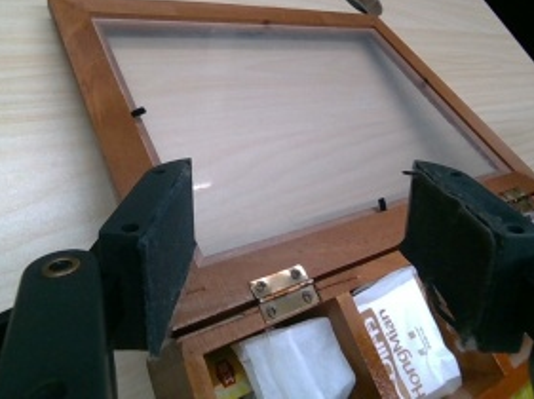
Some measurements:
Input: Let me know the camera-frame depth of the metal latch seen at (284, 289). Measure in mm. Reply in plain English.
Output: Measured from the camera, the metal latch seen at (284, 289) is 151 mm away.
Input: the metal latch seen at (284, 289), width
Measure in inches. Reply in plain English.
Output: A gripper closing on the metal latch seen at (284, 289) needs an opening of about 0.6 in.
